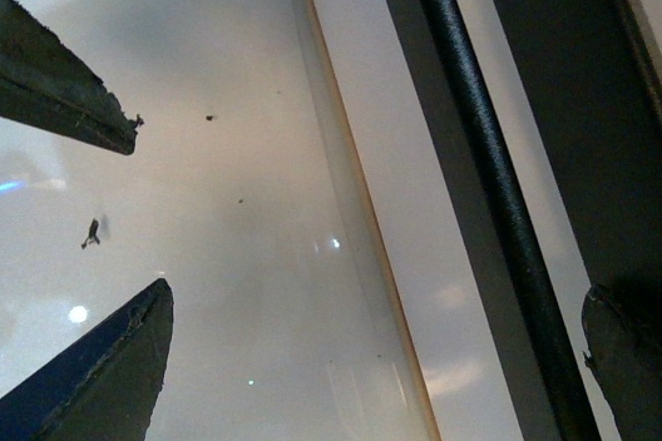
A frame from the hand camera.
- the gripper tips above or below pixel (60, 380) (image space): Above.
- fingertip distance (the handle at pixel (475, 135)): 1.5 in.
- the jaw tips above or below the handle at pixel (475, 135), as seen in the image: Below.
